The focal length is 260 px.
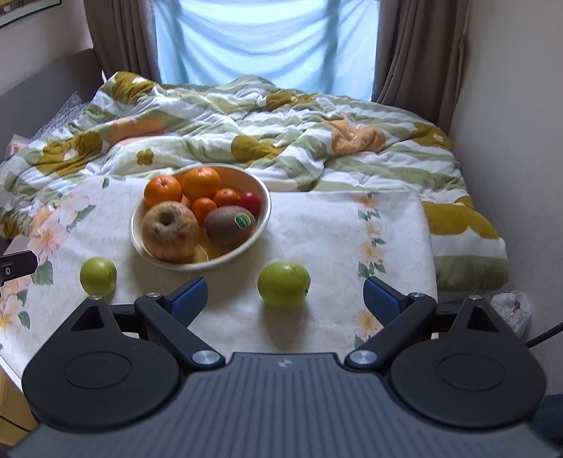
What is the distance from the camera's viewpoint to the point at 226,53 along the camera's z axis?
1.277 metres

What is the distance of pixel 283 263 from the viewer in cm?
26.9

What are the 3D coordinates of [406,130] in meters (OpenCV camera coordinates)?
(0.478, -0.369, 0.891)

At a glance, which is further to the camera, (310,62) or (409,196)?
(310,62)

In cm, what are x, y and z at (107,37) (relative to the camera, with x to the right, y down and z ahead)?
(-105.6, -112.8, 103.6)

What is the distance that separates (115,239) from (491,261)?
0.677 m

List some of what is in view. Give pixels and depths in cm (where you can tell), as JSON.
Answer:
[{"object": "white plastic bag", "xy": [512, 310]}, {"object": "kiwi", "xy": [230, 225], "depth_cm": 30.7}, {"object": "big yellowish apple", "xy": [169, 231], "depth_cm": 27.3}, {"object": "cream bowl", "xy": [136, 243], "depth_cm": 29.5}]

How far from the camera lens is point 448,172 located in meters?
0.718

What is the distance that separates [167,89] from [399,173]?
119.7 centimetres

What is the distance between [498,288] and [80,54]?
2.113 m

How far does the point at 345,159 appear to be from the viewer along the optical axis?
802 millimetres

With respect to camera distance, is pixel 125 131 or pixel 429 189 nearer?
pixel 429 189

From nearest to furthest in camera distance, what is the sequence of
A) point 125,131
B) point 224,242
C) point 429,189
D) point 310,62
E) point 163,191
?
point 224,242 < point 163,191 < point 429,189 < point 125,131 < point 310,62

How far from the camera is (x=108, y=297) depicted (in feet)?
0.916

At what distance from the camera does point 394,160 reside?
787 millimetres

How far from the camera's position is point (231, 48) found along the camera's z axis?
125.0 cm

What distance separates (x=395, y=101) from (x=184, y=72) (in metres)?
1.254

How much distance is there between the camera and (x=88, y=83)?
1.135 meters
